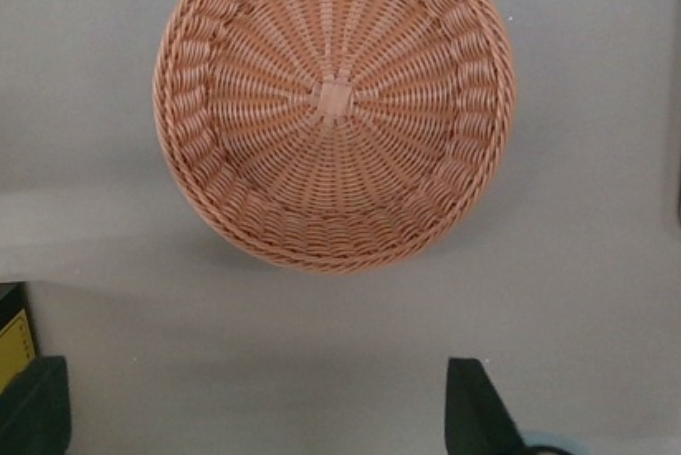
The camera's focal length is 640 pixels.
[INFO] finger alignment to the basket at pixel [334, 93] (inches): 1.4 to the right, 1.8 up
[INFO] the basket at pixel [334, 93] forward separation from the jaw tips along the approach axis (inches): 16.2
